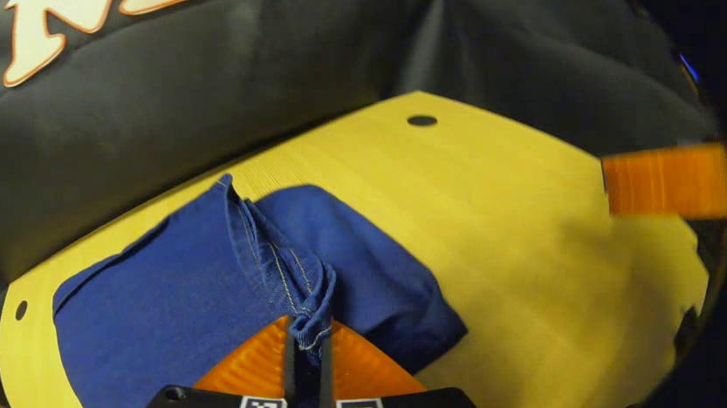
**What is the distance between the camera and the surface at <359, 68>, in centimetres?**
That's 38.5 cm.

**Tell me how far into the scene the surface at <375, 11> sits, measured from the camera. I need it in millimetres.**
Maybe 321 mm.

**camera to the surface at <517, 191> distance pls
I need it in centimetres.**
Roughly 30.1 cm from the viewpoint.

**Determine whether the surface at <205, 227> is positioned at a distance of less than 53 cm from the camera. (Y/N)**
Y.

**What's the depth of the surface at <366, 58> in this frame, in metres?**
It's about 0.379 m away.

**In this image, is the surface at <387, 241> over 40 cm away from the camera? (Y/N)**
N.

